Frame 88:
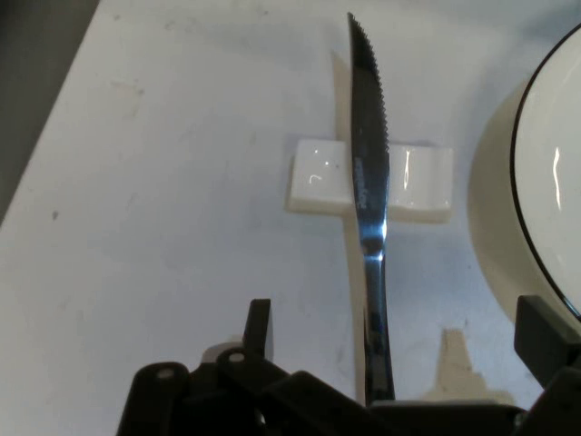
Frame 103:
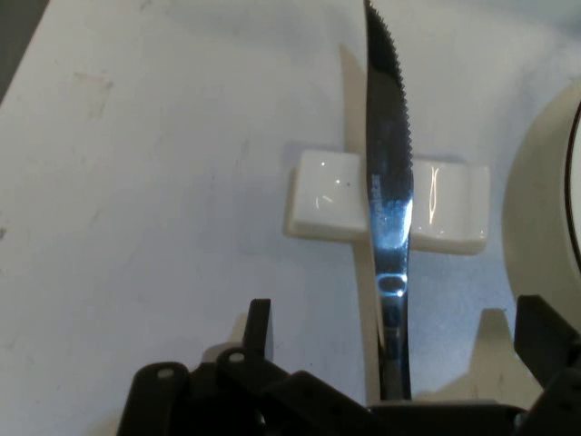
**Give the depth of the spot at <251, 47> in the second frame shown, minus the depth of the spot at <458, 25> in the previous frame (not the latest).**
-4.1 centimeters.

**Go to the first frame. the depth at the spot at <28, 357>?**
25.9 centimeters.

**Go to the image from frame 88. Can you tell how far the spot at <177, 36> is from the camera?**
30.7 centimeters.

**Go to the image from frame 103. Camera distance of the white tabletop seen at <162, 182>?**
23.3 centimeters.

